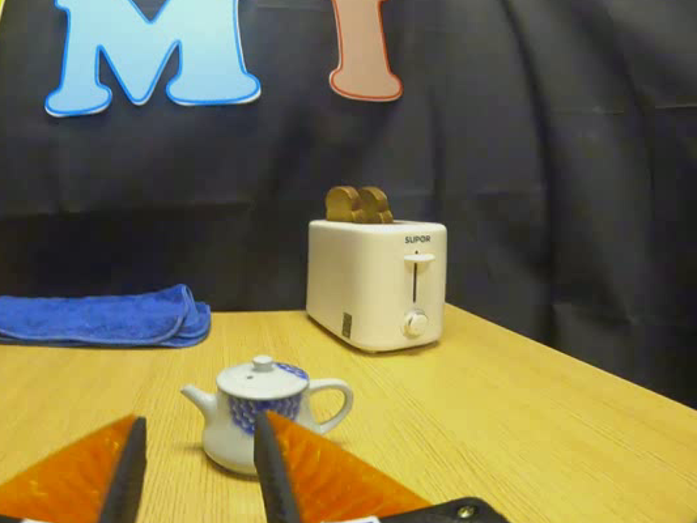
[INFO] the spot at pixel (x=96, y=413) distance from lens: 28 centimeters
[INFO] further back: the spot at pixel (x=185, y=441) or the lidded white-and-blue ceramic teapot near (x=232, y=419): the spot at pixel (x=185, y=441)
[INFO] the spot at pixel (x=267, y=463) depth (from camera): 11 centimeters
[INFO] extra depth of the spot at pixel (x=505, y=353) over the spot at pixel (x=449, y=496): 26 centimeters
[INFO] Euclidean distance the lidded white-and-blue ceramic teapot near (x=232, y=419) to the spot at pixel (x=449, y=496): 15 centimeters
